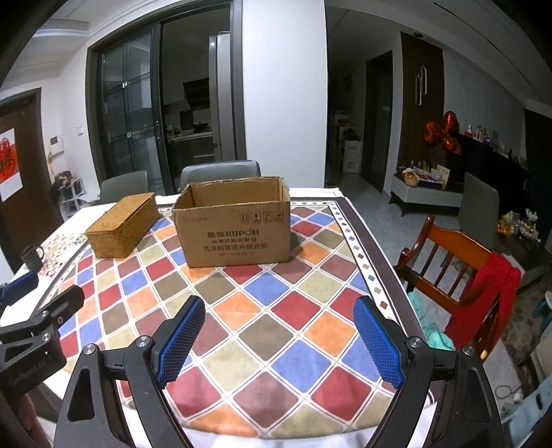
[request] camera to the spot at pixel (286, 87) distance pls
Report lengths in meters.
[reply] 1.20 m
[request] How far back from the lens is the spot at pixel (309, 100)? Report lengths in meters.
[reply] 1.26 m
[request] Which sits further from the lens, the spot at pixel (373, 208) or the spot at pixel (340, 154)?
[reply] the spot at pixel (340, 154)
